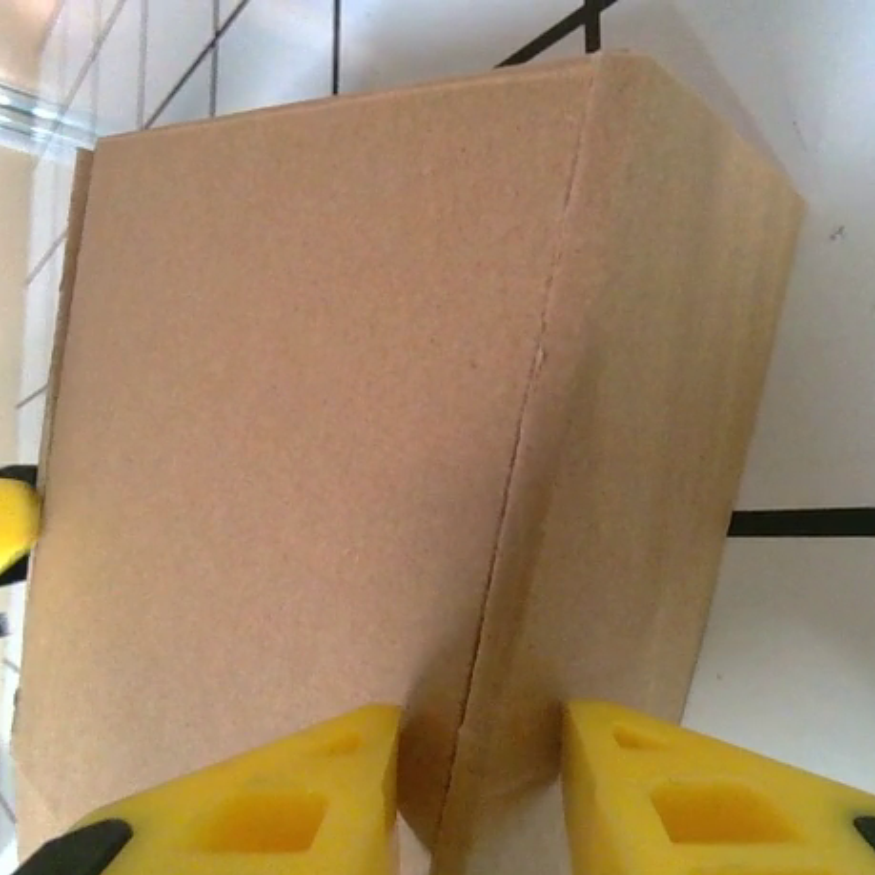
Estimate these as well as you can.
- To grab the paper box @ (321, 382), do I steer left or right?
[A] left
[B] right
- [A] left
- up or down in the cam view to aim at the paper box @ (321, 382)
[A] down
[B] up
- [B] up
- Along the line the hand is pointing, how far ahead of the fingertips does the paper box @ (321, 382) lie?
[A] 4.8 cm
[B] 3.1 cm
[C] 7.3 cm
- [B] 3.1 cm
